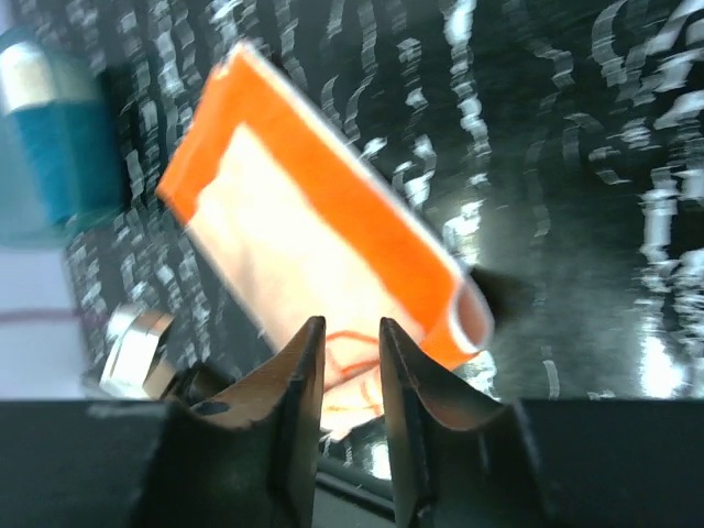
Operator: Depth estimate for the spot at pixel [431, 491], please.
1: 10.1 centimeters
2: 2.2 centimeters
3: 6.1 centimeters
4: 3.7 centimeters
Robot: 3
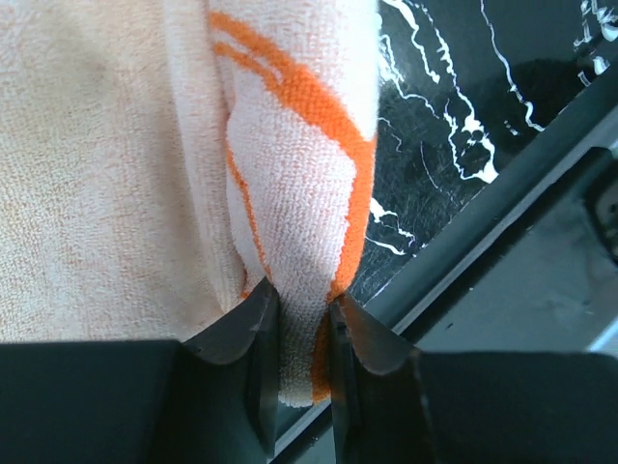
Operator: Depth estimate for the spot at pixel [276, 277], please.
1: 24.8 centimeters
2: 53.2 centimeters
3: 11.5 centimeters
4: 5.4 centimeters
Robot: 3
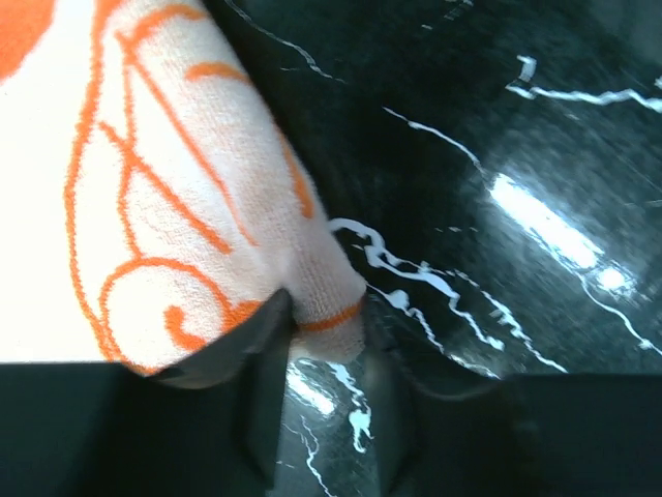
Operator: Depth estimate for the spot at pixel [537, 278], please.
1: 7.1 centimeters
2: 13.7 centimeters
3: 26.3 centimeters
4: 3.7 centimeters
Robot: 2
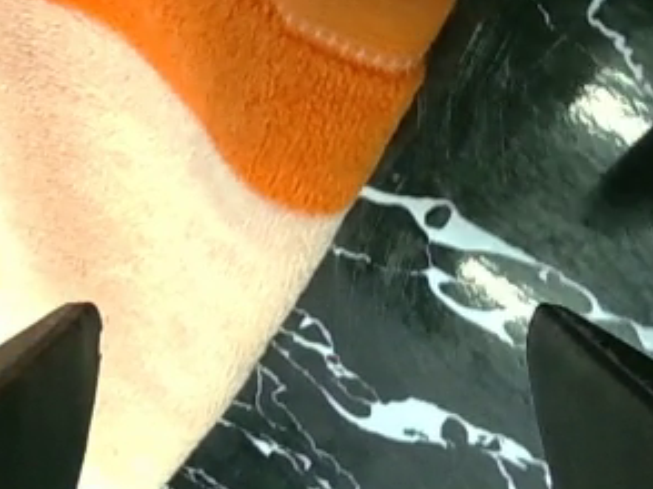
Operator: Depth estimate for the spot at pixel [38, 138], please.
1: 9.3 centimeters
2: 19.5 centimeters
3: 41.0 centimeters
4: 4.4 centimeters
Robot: 2
